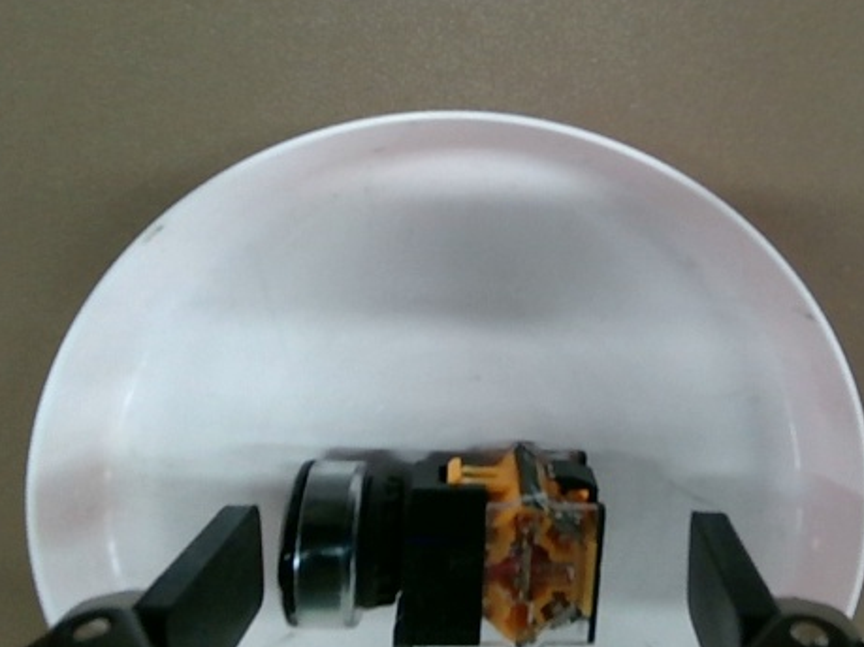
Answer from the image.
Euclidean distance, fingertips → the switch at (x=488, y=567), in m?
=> 0.012 metres
